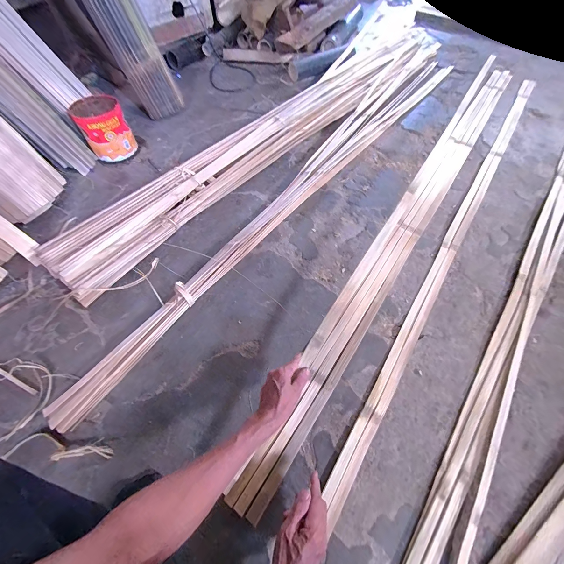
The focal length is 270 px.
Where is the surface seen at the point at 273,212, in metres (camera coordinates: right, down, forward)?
(-0.024, -0.205, 0.808)

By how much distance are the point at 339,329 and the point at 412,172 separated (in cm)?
65.4

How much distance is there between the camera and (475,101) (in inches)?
46.08

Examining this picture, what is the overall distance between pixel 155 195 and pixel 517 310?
1013 millimetres

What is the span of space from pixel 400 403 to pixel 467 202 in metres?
0.681

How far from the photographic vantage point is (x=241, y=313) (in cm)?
69.4

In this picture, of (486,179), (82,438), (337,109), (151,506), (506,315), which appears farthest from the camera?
(337,109)

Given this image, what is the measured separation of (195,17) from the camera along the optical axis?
50.33 inches

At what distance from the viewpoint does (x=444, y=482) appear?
49.6cm

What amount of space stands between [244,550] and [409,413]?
0.392 m

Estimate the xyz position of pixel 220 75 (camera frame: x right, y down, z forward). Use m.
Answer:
(-0.313, -1.041, 1.381)

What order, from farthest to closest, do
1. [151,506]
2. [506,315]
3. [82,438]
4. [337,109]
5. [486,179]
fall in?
[337,109] → [486,179] → [506,315] → [82,438] → [151,506]

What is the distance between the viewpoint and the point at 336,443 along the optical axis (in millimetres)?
538

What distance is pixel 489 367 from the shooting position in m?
0.605

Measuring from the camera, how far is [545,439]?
54.0cm

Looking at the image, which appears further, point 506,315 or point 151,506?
point 506,315

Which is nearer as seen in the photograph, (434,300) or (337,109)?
(434,300)

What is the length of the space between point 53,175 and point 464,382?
1.331 metres

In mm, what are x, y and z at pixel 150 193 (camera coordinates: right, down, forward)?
(-386, -260, 802)

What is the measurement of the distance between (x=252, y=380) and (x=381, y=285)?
40.3cm

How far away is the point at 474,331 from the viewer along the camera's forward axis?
65.6 centimetres

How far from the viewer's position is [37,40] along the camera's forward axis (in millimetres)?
904

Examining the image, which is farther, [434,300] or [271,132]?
[271,132]
